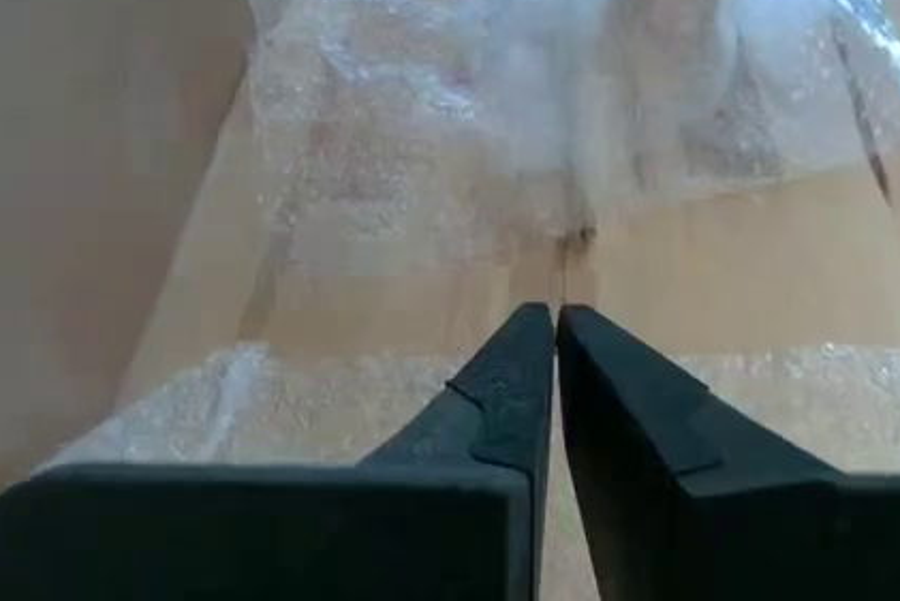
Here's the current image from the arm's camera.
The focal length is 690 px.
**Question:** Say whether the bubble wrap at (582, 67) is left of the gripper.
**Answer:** No

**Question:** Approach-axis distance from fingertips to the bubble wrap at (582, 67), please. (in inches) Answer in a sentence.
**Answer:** Counting only the direction the gripper points, the bubble wrap at (582, 67) is ahead of the jaw tips by 11 in.

